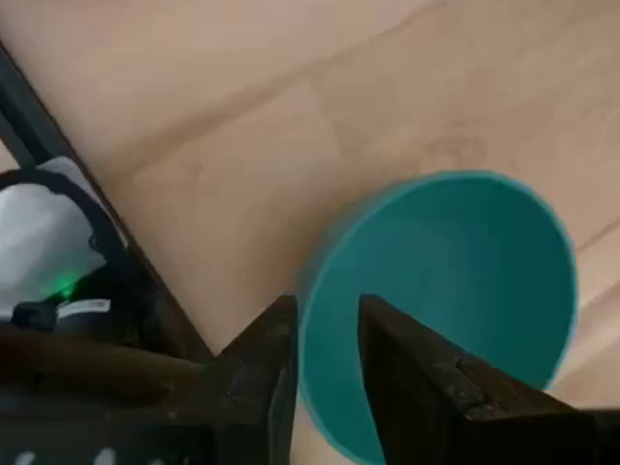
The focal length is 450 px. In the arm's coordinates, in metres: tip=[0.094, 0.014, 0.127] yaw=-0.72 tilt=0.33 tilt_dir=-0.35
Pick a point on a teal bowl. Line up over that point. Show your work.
Teal bowl: pixel (451, 245)
Spot straight below the gripper: (230, 213)
Gap right in the picture ≈ 0.125 m
Gap up in the picture ≈ -0.022 m
Picture right, in the arm's axes = (cos(yaw), sin(yaw)) = (cos(-0.72), sin(-0.72)) = (0.752, -0.659)
Picture up, in the arm's axes = (-sin(yaw), cos(yaw)) = (0.659, 0.752)
Move = gap right × picture right + gap up × picture up = 0.125 × (0.752, -0.659) + (-0.022) × (0.659, 0.752) = (0.080, -0.099) m
New position = tip + move = (0.094, 0.014) + (0.080, -0.099) = (0.174, -0.085) m
Length of the move = √(0.080² + (-0.099)²) = 0.127 m
Lined up already (within 0.02 m)? 0.127 ≥ 0.02, so no
